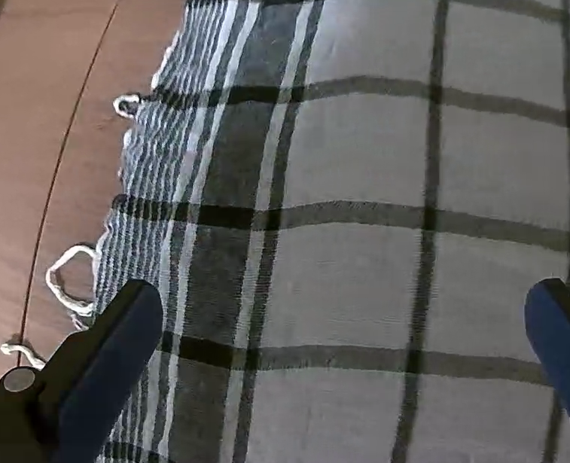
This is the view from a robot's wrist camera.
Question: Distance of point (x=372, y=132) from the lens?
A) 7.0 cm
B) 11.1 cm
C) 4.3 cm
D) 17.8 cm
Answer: D) 17.8 cm

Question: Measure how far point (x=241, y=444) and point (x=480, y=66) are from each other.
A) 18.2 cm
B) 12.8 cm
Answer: A) 18.2 cm

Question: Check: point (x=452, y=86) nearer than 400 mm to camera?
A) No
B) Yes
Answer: B) Yes

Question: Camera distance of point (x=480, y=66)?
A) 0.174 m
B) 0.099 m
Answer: A) 0.174 m

